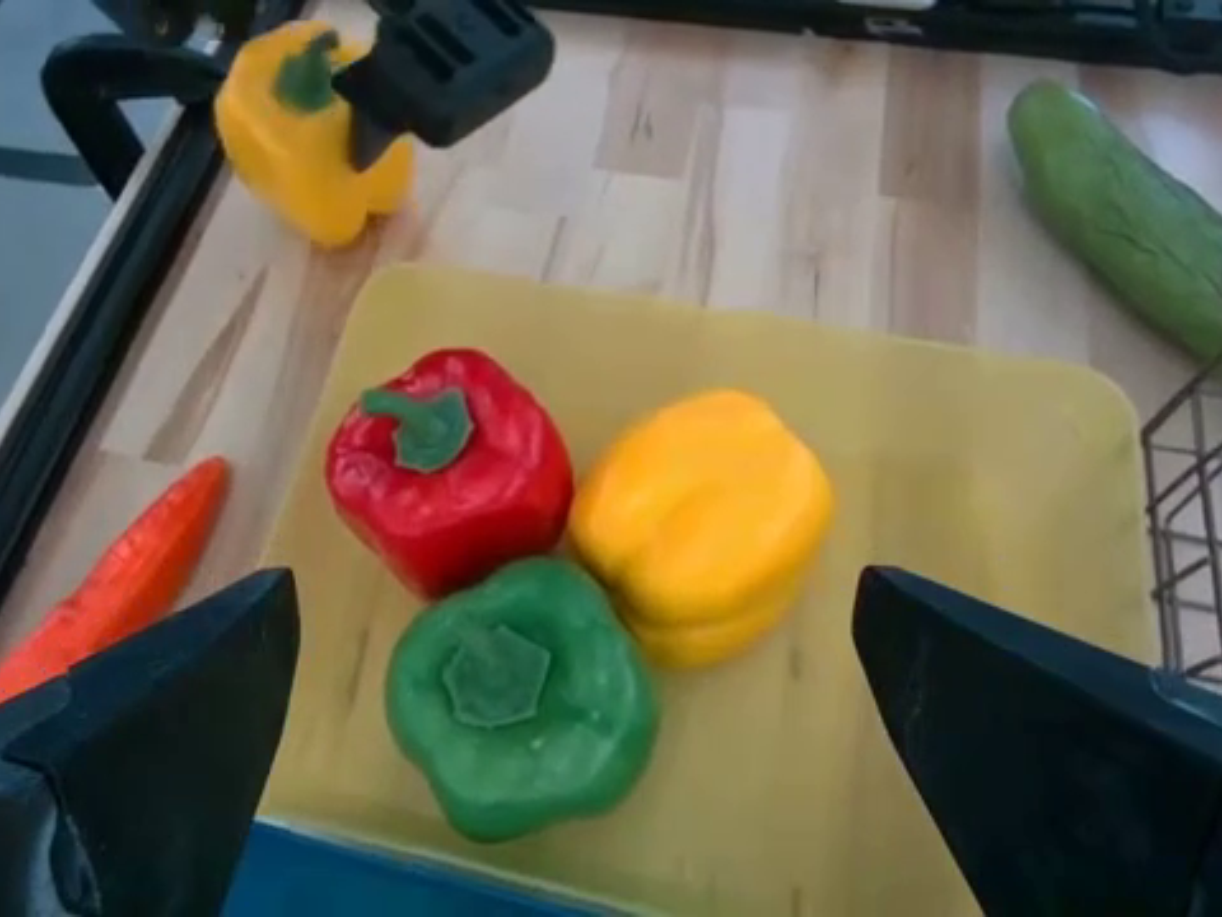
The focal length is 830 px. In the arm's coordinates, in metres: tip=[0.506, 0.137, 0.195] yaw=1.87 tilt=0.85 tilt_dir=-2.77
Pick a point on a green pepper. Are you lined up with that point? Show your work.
Green pepper: pixel (515, 694)
Going straight down, the gripper lands at: (578, 759)
Offset right in the picture ≈ -0.016 m
Offset up in the picture ≈ 0.016 m
Picture right, in the arm's axes = (cos(yaw), sin(yaw)) = (cos(1.87), sin(1.87)) = (-0.295, 0.956)
Picture up, in the arm's axes = (-sin(yaw), cos(yaw)) = (-0.956, -0.295)
Move = offset right × picture right + offset up × picture up = -0.016 × (-0.295, 0.956) + 0.016 × (-0.956, -0.295) = (-0.011, -0.020) m
Goal = tip + move = (0.506, 0.137) + (-0.011, -0.020) = (0.495, 0.117) m
Length of the move = √((-0.011)² + (-0.020)²) = 0.023 m
Lined up (within 0.02 m)? 0.023 ≥ 0.02, so no
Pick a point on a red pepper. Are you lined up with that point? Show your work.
Red pepper: pixel (441, 469)
Going straight down, the gripper lands at: (578, 759)
Offset right in the picture ≈ -0.037 m
Offset up in the picture ≈ 0.083 m
Picture right, in the arm's axes = (cos(yaw), sin(yaw)) = (cos(1.87), sin(1.87)) = (-0.295, 0.956)
Picture up, in the arm's axes = (-sin(yaw), cos(yaw)) = (-0.956, -0.295)
Move = offset right × picture right + offset up × picture up = -0.037 × (-0.295, 0.956) + 0.083 × (-0.956, -0.295) = (-0.068, -0.060) m
Goal = tip + move = (0.506, 0.137) + (-0.068, -0.060) = (0.438, 0.077) m
Length of the move = √((-0.068)² + (-0.060)²) = 0.091 m
Lined up (within 0.02 m)? 0.091 ≥ 0.02, so no
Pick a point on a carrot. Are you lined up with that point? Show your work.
Carrot: pixel (98, 599)
Going straight down, the gripper lands at: (578, 759)
Offset right in the picture ≈ -0.171 m
Offset up in the picture ≈ 0.064 m
Picture right, in the arm's axes = (cos(yaw), sin(yaw)) = (cos(1.87), sin(1.87)) = (-0.295, 0.956)
Picture up, in the arm's axes = (-sin(yaw), cos(yaw)) = (-0.956, -0.295)
Move = offset right × picture right + offset up × picture up = -0.171 × (-0.295, 0.956) + 0.064 × (-0.956, -0.295) = (-0.011, -0.182) m
Goal = tip + move = (0.506, 0.137) + (-0.011, -0.182) = (0.495, -0.045) m
Length of the move = √((-0.011)² + (-0.182)²) = 0.182 m
Lined up (within 0.02 m)? 0.182 ≥ 0.02, so no
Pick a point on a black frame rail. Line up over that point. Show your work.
Black frame rail: pixel (115, 304)
Going straight down, the gripper lands at: (578, 759)
Offset right in the picture ≈ -0.200 m
Offset up in the picture ≈ 0.207 m
Picture right, in the arm's axes = (cos(yaw), sin(yaw)) = (cos(1.87), sin(1.87)) = (-0.295, 0.956)
Picture up, in the arm's axes = (-sin(yaw), cos(yaw)) = (-0.956, -0.295)
Move = offset right × picture right + offset up × picture up = -0.200 × (-0.295, 0.956) + 0.207 × (-0.956, -0.295) = (-0.139, -0.252) m
Goal = tip + move = (0.506, 0.137) + (-0.139, -0.252) = (0.367, -0.115) m
Length of the move = √((-0.139)² + (-0.252)²) = 0.288 m
Lined up already (within 0.02 m)? 0.288 ≥ 0.02, so no
